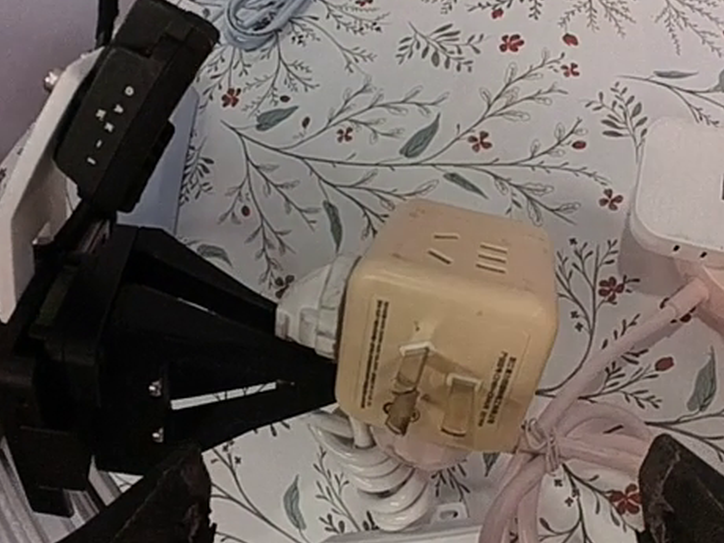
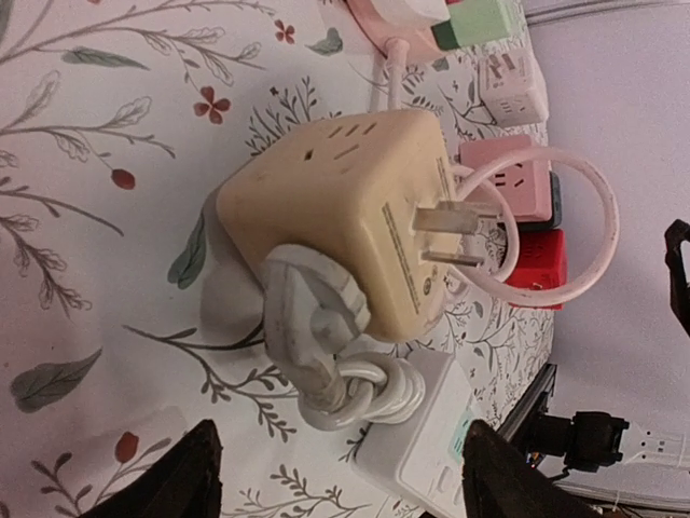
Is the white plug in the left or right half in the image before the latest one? Right
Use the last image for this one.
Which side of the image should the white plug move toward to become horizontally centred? Left
